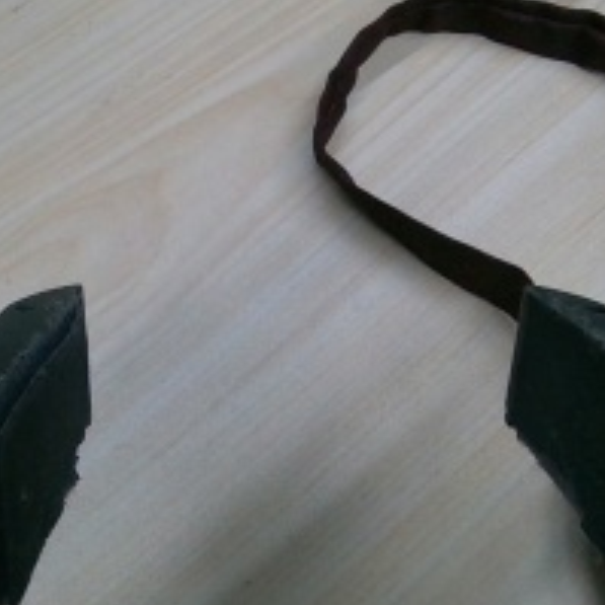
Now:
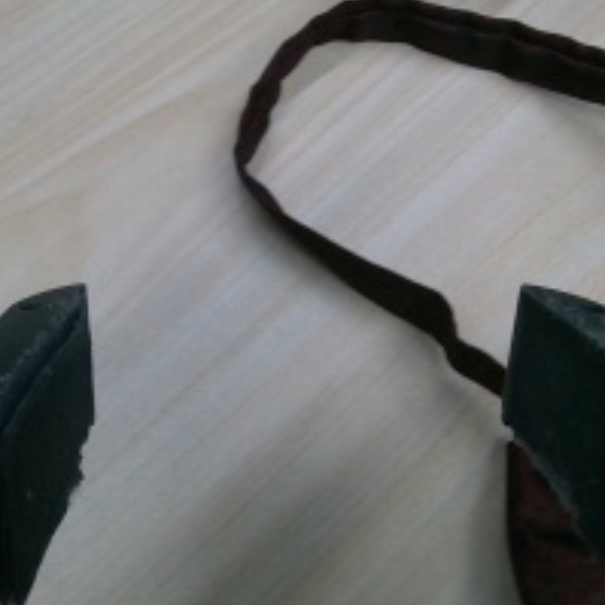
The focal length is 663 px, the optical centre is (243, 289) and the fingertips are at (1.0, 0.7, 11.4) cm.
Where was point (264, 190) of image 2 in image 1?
[342, 170]
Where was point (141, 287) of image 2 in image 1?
[219, 262]
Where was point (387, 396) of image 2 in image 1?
[465, 370]
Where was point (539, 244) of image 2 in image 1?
out of view
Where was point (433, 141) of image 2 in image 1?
[508, 127]
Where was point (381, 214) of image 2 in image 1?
[457, 196]
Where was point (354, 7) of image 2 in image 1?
out of view
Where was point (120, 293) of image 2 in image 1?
[198, 267]
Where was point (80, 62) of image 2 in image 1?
[159, 49]
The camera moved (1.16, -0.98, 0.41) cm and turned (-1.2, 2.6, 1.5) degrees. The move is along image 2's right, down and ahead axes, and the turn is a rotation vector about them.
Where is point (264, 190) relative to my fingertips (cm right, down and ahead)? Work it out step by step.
Match in image 1: (342, 170)
Lens distortion: small
Corrected for the turn = (342, 170) rotated by (1.2, -2.6, -1.5) degrees = (308, 154)
Parallax in x = 308 - 264 = 44 px
Pixels from centre = 308 - 243 = 65 px
Depth = (focal length × move right - pixels from centre × move ahead) / parallax = (663 × 1.16 - 65 × 0.41) / 44 = (769.08 - 26.65) / 44 = 742.43 / 44 = 16.9 cm
Right of the camera = (x - centre x) × depth / focal length = (264 - 243) × 16.9 / 663 = 0.5 cm
Down from the camera = (y - centre y) × depth / focal length = (190 - 289) × 16.9 / 663 = -2.5 cm
From the fingertips = (right, down, depth) - fingertips = (0.5, -2.5, 16.9) - (1.0, 0.7, 11.4) = (-0.5, -3.2, 5.5) cm
Between the fingers? no
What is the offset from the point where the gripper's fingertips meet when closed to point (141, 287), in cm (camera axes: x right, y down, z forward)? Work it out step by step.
Match in image 1: (219, 262)
Lens distortion: small
Corrected for the turn = (219, 262) rotated by (1.2, -2.6, -1.5) degrees = (188, 249)
Parallax in x = 188 - 141 = 47 px
Pixels from centre = 188 - 243 = -55 px
Depth = (focal length × move right - pixels from centre × move ahead) / parallax = (663 × 1.16 - (-55) × 0.41) / 47 = (769.08 - (-22.55)) / 47 = 791.63 / 47 = 16.8 cm
Right of the camera = (x - centre x) × depth / focal length = (141 - 243) × 16.8 / 663 = -2.6 cm
Down from the camera = (y - centre y) × depth / focal length = (287 - 289) × 16.8 / 663 = -0.1 cm
From the fingertips = (right, down, depth) - fingertips = (-2.6, -0.1, 16.8) - (1.0, 0.7, 11.4) = (-3.6, -0.8, 5.4) cm
Between the fingers? no
